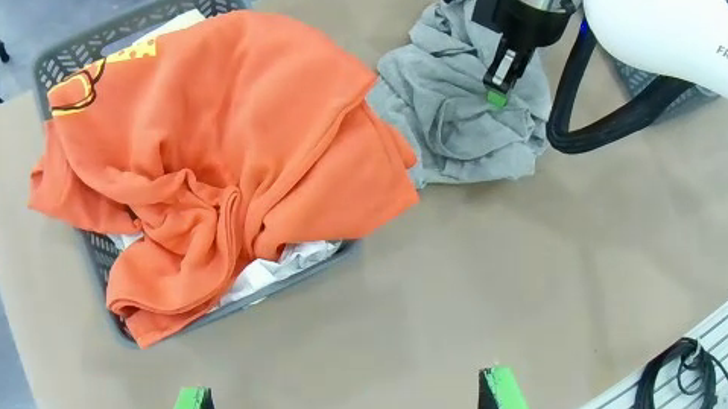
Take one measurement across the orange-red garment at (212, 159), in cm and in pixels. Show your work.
True size ≈ 19.3 cm
Edges: (152, 42), (262, 257)
Size in pixels = √((262 − 152)² + (257 − 42)²) = 242 px
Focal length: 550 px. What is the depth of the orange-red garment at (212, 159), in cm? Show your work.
Depth = focal length × true size ÷ size in pixels = 550 × 19.3 ÷ 242 = 43.9 cm
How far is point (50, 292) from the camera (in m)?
0.546
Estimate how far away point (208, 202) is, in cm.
44.2
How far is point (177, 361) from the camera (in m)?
0.543
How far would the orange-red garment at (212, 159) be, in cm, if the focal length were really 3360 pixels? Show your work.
Depth = focal length × true size ÷ size in pixels = 3360 × 19.3 ÷ 242 = 268.0 cm
